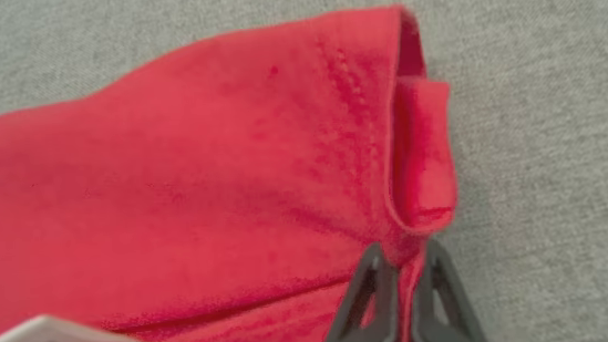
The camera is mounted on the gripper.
How far from the camera would you say the red cloth at (140, 259) is? A rough figure will do. Reply in plain English.
Approximately 13 centimeters.

The spot at pixel (18, 214) or the spot at pixel (511, 124): which one is nearer the camera? Reply in plain English.
The spot at pixel (511, 124) is closer to the camera.

Tell me if the spot at pixel (464, 51) is nearer to the camera than 30 centimeters. Return a boolean.
true

what is distance of the spot at pixel (94, 116) to the camera
A rough figure will do. Reply in plain English.
Roughly 15 centimeters.

